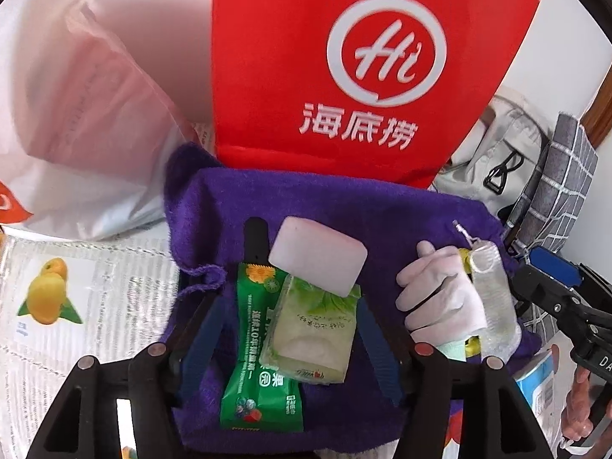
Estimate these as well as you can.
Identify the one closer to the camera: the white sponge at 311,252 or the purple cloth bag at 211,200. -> the white sponge
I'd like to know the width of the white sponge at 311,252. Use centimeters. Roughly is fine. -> 3 cm
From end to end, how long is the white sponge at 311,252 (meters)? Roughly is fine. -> 0.05 m
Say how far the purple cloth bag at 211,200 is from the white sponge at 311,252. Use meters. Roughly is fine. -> 0.11 m
